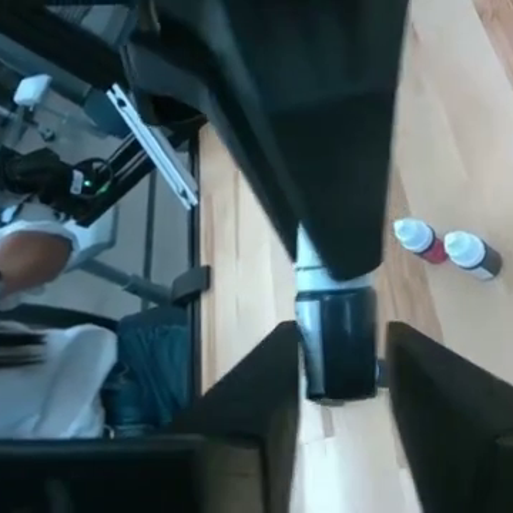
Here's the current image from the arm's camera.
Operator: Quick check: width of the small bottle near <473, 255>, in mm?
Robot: 19 millimetres.
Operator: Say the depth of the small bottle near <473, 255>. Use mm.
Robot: 244 millimetres.
